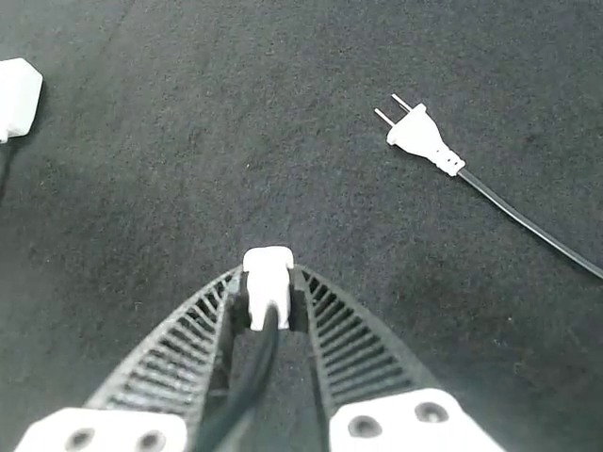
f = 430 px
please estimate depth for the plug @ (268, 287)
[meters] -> 0.124 m, roughly.
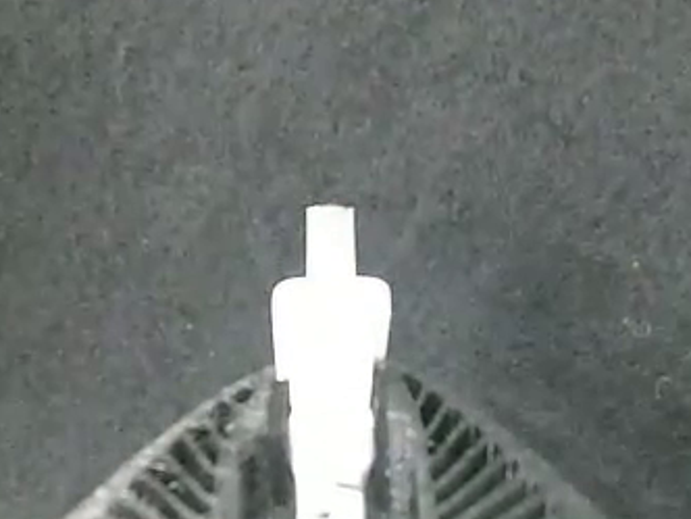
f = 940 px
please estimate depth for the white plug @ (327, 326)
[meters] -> 0.129 m, roughly.
